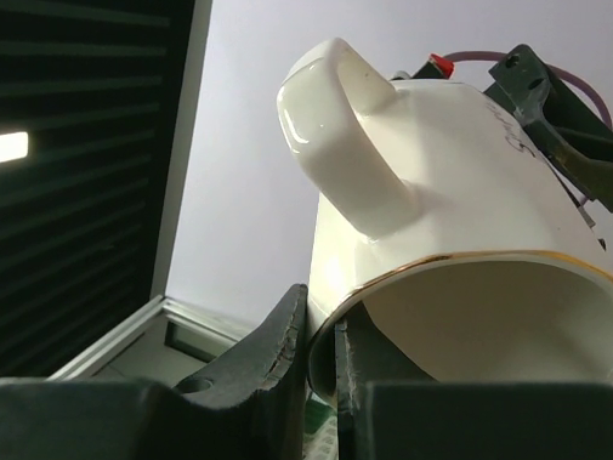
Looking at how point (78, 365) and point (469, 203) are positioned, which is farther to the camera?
point (78, 365)

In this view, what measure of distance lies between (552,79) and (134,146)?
2625mm

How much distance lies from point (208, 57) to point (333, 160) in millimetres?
772

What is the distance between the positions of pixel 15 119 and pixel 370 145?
2.161m

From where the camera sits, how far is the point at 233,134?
84.5 centimetres

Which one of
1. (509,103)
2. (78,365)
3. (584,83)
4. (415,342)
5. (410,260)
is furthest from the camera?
(78,365)

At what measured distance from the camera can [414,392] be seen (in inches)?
1.29

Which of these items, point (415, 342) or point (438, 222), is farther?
point (415, 342)

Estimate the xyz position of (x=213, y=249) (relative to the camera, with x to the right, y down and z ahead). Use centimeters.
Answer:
(-18.1, 3.8, 95.5)

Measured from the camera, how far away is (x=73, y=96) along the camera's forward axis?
2.107m

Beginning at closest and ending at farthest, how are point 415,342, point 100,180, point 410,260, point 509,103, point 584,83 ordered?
point 410,260
point 415,342
point 509,103
point 584,83
point 100,180

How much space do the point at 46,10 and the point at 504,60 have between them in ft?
6.633

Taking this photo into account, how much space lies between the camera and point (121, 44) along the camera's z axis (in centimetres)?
222.4

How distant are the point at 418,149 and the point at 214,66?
2.443 feet

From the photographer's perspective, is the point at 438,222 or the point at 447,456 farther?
the point at 438,222

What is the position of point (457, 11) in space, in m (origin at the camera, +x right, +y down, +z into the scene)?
(0.211, -0.307, 0.655)

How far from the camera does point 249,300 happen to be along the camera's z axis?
0.970 meters

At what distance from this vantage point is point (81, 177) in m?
2.306

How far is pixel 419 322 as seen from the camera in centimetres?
15.8

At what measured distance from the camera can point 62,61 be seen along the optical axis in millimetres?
1981

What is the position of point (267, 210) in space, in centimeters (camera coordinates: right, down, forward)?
(-6.9, -3.5, 87.8)

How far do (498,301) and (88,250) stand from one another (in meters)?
2.663

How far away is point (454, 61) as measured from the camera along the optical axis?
679mm
